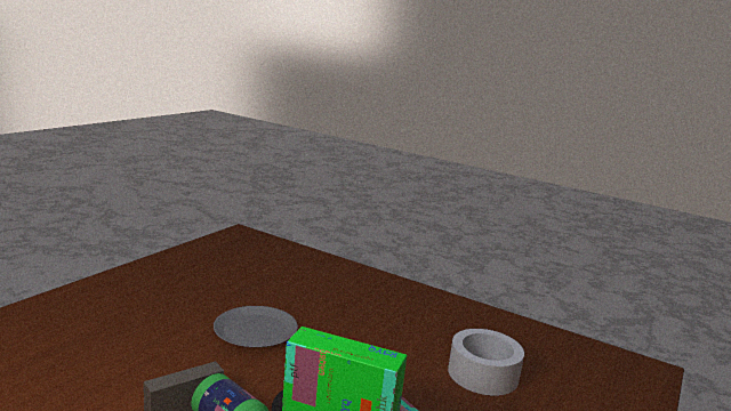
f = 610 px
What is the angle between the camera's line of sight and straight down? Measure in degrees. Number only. 72
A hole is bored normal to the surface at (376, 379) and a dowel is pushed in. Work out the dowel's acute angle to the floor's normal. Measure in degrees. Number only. 90
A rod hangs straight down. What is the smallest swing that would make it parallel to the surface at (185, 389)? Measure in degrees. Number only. 0
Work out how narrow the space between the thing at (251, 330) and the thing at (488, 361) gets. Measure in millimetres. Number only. 243
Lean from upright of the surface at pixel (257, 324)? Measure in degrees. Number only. 90
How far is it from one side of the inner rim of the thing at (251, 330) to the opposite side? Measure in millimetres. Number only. 128
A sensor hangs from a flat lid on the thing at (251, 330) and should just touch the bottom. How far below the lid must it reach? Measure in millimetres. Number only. 8
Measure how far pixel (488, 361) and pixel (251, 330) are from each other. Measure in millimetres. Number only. 372
